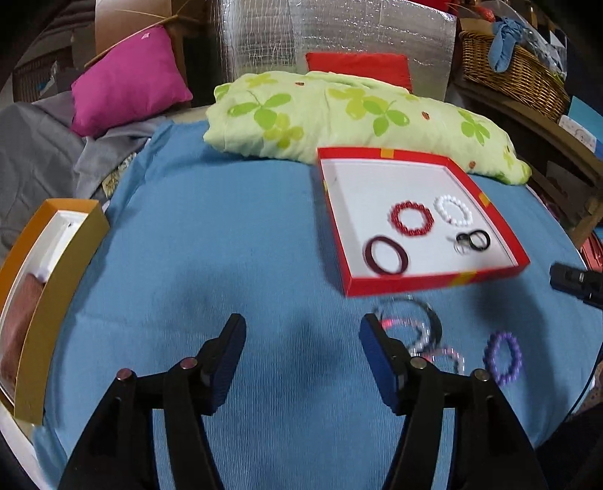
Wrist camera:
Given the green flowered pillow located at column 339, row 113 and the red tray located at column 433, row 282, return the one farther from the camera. The green flowered pillow, it's more distant.
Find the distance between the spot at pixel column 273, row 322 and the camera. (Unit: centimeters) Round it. Roughly 19 centimeters.
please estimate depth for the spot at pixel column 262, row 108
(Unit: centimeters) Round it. 33 centimeters.
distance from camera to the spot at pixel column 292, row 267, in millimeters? 233 millimeters or so.
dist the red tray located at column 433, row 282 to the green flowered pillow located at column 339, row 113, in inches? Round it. It's about 13 inches.
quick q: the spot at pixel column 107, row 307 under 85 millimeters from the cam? no
